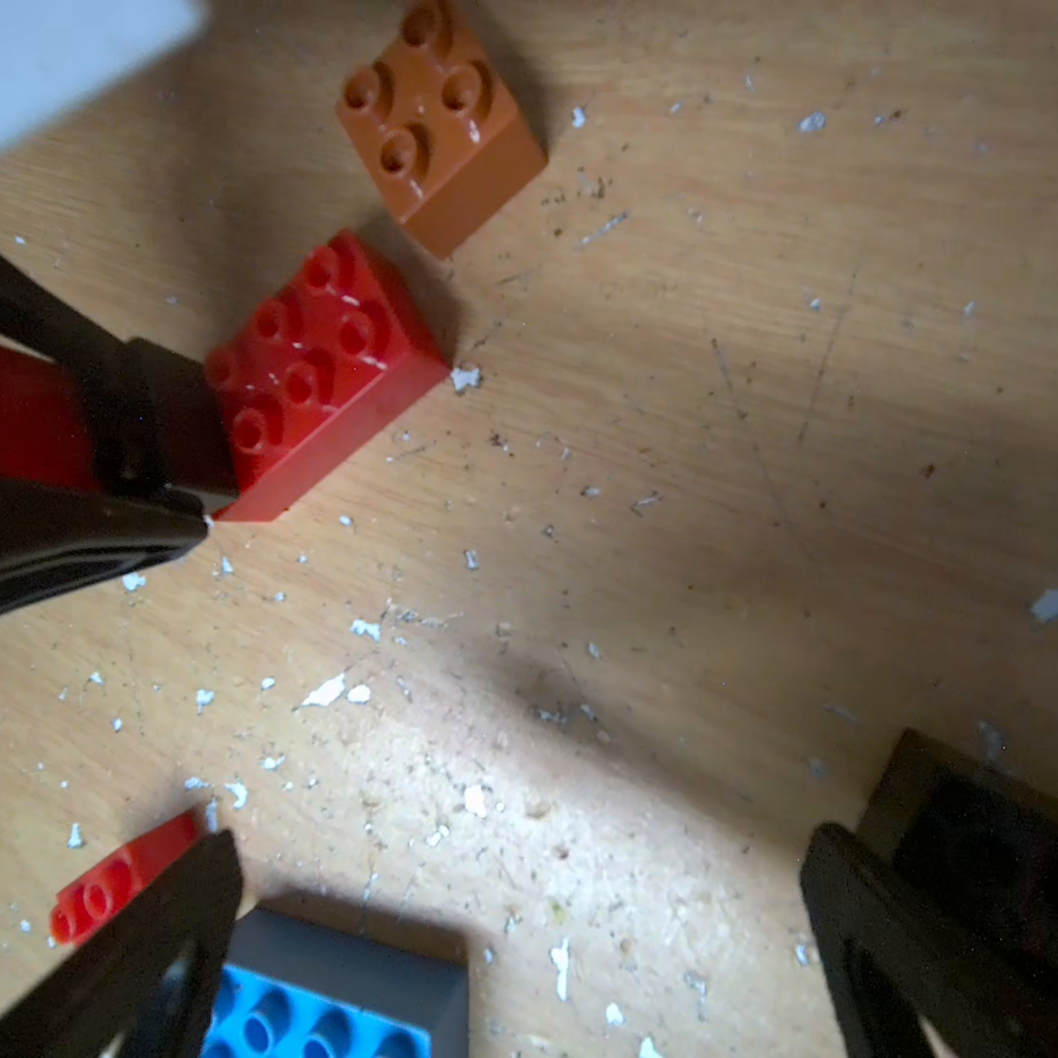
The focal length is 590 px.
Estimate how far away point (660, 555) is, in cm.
12.2
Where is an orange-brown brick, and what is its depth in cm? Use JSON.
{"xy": [428, 112], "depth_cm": 12.1}
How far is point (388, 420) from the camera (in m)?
0.141
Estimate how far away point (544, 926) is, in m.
0.131
